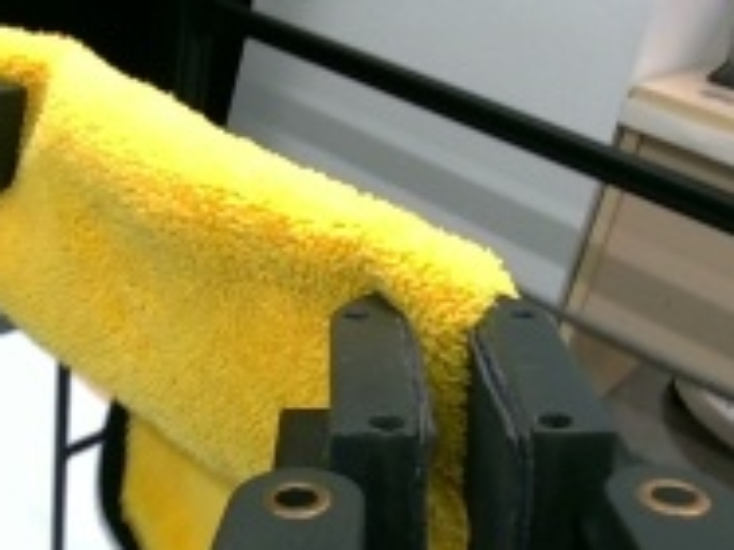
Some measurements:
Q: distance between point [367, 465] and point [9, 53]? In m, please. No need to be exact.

0.14

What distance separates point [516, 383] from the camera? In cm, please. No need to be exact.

9

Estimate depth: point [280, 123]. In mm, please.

1869

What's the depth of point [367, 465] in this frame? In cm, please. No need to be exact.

7

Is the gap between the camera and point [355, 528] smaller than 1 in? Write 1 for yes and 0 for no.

0

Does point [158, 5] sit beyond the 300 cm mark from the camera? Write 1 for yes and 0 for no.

0

